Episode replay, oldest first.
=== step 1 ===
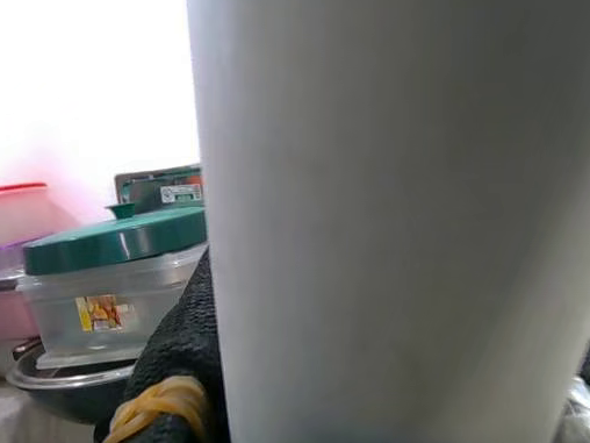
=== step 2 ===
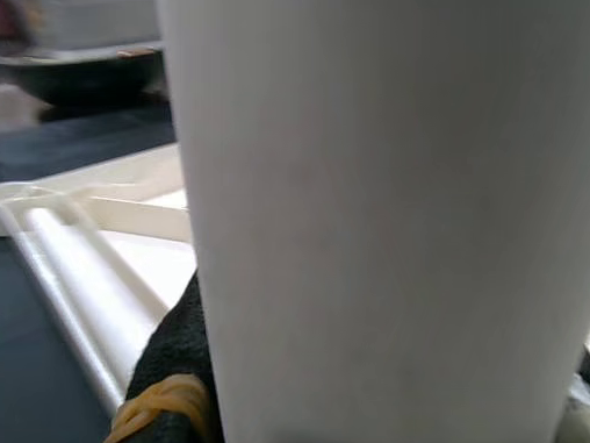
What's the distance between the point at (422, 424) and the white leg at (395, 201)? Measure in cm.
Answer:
About 3 centimetres
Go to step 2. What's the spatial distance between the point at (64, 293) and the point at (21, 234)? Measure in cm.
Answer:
About 11 centimetres
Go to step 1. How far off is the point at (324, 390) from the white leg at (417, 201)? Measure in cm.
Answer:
About 3 centimetres
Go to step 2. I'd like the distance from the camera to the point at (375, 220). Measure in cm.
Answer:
About 5 centimetres
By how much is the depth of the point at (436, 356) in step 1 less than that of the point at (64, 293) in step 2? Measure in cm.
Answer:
26 centimetres
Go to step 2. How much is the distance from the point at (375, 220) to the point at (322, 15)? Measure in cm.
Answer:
About 2 centimetres
